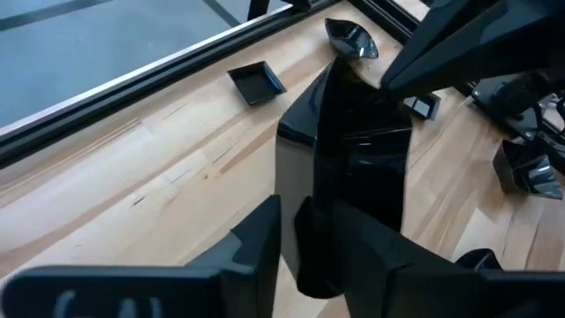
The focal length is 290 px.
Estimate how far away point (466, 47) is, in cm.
11.2
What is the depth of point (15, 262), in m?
0.247
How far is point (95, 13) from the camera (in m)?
1.551
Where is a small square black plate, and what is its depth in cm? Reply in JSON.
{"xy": [253, 78], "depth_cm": 40.8}
